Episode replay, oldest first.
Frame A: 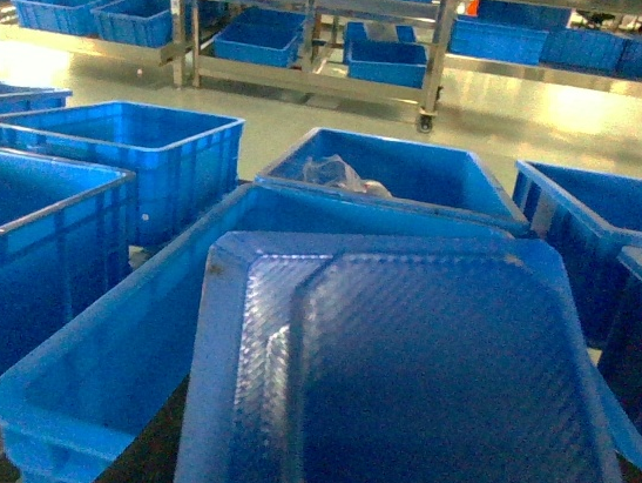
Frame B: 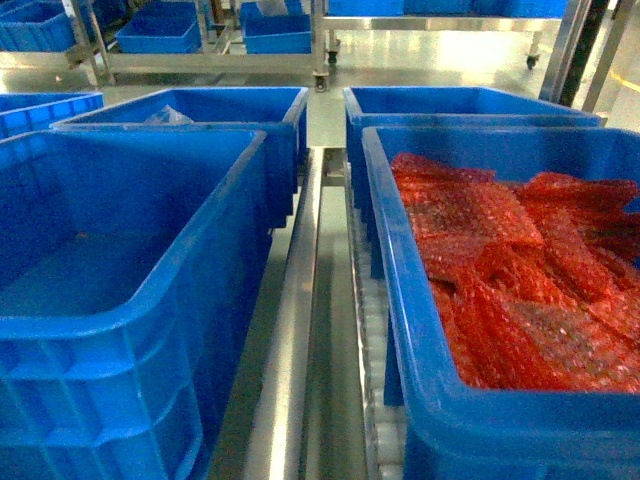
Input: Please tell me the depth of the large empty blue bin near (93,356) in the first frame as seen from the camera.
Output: 27.4 cm
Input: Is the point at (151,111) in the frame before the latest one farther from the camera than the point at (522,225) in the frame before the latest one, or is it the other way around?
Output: the point at (151,111) in the frame before the latest one
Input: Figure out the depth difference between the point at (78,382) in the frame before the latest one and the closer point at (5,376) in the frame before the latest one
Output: 3.8 cm
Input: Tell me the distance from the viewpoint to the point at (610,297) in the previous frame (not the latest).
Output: 57.6 cm
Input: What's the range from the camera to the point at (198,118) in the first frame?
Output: 106.3 cm
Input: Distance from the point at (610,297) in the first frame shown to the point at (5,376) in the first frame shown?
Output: 61.2 cm
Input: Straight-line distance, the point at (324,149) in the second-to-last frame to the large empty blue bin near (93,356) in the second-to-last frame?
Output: 80.1 cm
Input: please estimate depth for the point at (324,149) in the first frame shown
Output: 101.8 cm
